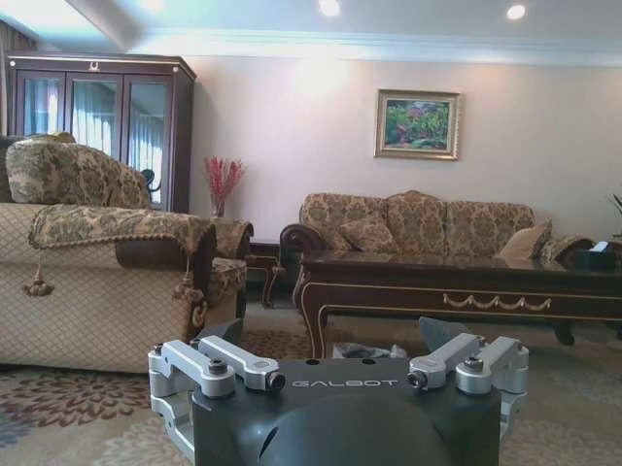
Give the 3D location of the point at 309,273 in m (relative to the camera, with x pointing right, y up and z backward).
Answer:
(-0.011, -0.148, -1.638)

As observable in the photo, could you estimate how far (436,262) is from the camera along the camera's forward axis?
1.72 meters

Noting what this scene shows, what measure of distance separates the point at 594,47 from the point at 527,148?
1117mm

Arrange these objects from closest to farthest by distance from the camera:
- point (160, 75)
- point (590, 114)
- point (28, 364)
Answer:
point (28, 364) → point (160, 75) → point (590, 114)

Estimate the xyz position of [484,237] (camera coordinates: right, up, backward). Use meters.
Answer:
(1.485, 0.010, -3.284)

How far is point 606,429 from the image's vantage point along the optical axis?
129.2cm

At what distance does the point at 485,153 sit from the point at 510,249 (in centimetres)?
105.0

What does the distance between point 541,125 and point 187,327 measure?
369.5cm

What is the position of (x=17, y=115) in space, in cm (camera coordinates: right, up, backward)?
(-262.6, 110.2, -337.6)

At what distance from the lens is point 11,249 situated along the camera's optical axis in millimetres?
1331

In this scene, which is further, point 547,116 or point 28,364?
point 547,116

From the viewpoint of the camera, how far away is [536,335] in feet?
8.21

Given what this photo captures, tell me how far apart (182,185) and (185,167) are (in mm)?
180

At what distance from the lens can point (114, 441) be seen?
108.5 cm

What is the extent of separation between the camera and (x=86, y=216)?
4.384 feet

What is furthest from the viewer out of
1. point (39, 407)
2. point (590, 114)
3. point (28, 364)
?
point (590, 114)

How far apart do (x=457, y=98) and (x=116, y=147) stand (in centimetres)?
314.9

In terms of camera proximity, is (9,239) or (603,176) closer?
(9,239)

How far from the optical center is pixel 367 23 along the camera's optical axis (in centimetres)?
343.1

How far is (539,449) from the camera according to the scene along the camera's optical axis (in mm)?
1151

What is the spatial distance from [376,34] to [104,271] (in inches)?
129.60

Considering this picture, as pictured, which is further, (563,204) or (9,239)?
(563,204)

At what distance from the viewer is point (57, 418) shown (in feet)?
3.89
